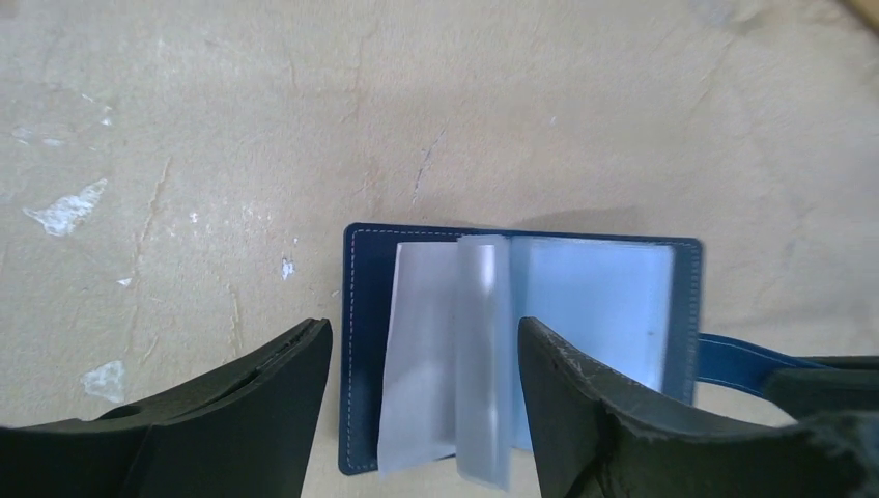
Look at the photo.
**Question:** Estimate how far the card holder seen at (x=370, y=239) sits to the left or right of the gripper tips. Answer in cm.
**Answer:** Should be 2.3 centimeters to the left.

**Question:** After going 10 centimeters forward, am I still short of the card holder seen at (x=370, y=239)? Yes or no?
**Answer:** no

